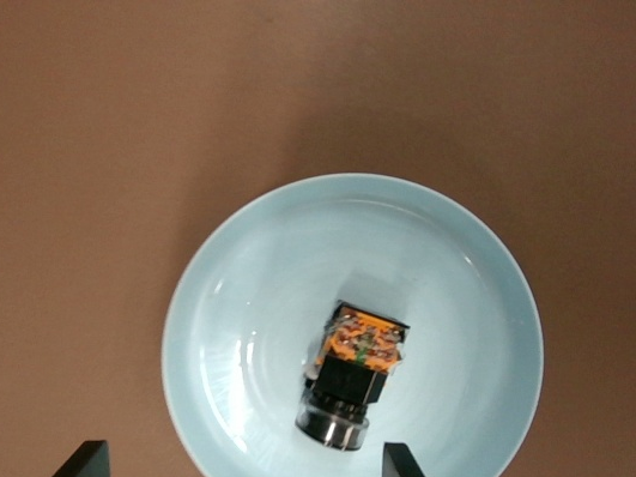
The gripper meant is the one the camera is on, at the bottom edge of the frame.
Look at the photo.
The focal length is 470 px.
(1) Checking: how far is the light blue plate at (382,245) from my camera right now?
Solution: 0.232m.
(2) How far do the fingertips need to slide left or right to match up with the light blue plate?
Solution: Right 0.064m.
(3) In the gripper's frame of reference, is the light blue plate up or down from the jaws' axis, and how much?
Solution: Up 0.080m.
